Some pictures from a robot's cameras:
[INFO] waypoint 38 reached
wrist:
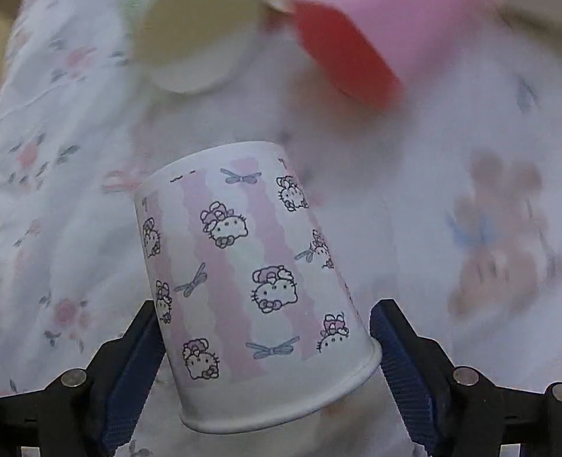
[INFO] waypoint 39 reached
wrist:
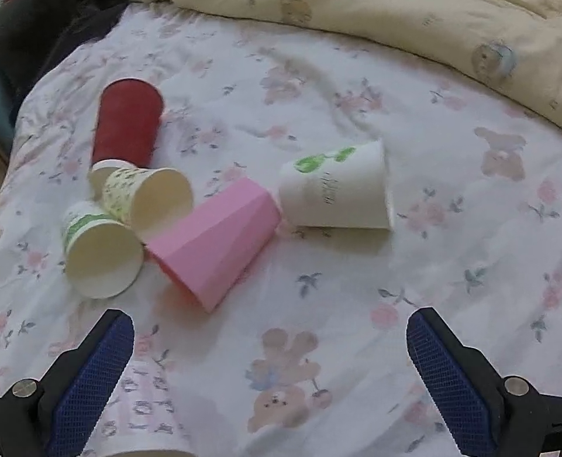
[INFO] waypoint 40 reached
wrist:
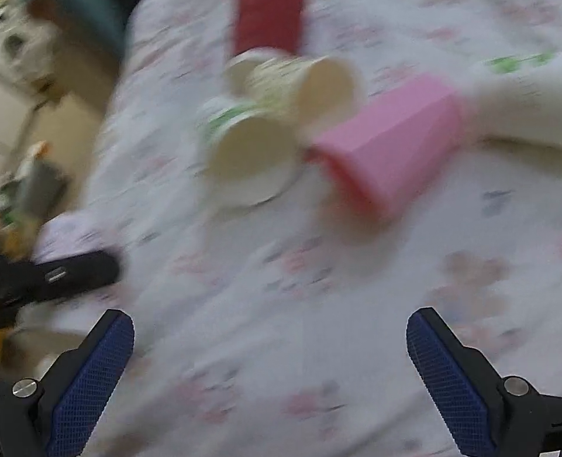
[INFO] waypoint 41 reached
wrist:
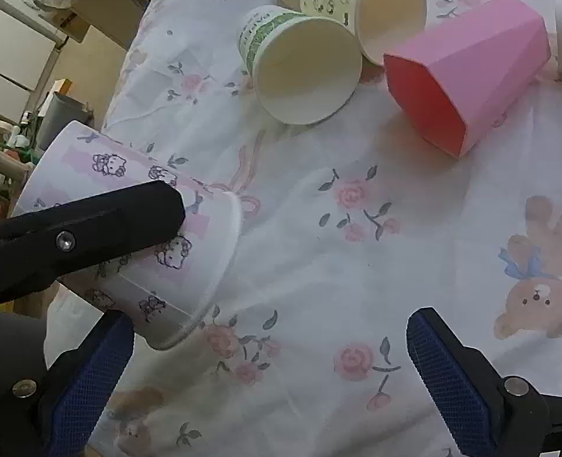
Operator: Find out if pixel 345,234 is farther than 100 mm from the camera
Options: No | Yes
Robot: Yes
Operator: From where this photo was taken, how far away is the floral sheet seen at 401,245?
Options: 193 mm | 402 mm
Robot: 193 mm
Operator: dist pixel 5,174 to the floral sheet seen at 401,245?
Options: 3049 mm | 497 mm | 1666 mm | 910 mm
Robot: 1666 mm
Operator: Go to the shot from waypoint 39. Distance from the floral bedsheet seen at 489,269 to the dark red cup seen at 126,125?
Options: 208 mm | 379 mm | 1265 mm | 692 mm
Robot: 379 mm
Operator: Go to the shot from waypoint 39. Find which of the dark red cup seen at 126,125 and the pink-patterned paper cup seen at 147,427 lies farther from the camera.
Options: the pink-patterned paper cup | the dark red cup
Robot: the dark red cup
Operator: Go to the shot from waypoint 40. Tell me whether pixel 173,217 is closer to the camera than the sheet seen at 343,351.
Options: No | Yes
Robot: No
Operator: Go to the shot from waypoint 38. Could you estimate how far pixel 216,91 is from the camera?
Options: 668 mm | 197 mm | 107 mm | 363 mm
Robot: 197 mm
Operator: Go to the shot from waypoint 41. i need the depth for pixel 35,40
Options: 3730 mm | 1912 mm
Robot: 1912 mm
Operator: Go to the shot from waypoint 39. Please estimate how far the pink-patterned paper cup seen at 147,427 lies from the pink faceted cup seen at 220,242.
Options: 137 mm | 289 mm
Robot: 137 mm
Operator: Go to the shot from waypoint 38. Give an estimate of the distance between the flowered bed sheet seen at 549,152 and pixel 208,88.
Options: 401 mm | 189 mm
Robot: 189 mm
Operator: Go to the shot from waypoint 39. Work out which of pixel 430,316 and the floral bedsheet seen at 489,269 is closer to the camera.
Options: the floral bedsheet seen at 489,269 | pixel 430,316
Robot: pixel 430,316
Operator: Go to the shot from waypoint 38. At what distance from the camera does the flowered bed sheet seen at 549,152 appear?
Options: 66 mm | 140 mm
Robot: 140 mm
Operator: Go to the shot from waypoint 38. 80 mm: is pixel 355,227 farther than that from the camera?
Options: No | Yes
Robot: Yes
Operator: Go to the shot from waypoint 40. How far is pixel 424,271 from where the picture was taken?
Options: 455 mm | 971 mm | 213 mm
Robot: 213 mm
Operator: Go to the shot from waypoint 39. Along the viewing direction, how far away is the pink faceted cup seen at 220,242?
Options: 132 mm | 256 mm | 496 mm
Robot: 256 mm
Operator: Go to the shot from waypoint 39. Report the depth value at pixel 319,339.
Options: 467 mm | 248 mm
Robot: 248 mm
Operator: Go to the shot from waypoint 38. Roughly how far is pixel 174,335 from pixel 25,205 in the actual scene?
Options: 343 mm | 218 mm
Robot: 218 mm
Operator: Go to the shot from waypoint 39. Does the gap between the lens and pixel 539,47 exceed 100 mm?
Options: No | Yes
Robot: Yes
